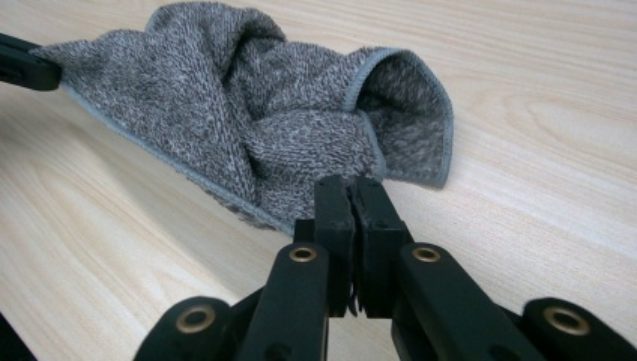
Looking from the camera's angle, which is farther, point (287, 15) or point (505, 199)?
point (287, 15)

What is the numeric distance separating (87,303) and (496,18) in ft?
1.04

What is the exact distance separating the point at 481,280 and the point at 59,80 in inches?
11.23

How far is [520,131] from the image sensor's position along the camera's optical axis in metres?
0.18

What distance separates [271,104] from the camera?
0.20m

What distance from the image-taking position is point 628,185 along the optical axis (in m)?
0.16

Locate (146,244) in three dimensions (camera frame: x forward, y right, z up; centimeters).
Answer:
(18.9, -10.0, -3.7)

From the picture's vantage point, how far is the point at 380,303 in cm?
7.9

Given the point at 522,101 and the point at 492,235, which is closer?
the point at 492,235

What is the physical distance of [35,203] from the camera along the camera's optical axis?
0.22m

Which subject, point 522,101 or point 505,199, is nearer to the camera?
point 505,199

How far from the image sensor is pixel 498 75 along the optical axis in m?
0.21

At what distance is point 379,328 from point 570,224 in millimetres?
104

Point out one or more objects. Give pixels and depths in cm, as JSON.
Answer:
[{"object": "towel", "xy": [248, 113], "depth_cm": 19.8}]

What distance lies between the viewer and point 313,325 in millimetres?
52

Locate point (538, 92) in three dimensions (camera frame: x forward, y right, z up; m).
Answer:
(0.196, 0.133, 0.053)

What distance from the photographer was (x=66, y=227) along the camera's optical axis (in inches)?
8.03

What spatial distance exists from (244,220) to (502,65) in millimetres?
190
